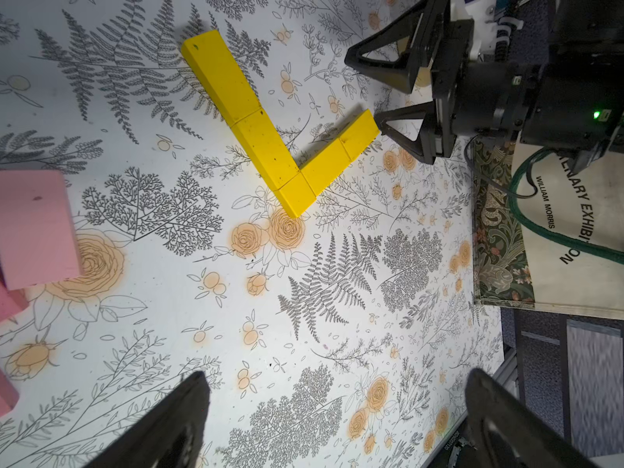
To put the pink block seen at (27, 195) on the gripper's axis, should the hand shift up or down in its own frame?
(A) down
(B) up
B
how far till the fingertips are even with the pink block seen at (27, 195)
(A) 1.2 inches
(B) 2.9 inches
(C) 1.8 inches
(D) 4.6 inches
B
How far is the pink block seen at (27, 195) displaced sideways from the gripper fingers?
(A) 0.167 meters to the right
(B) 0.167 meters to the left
B
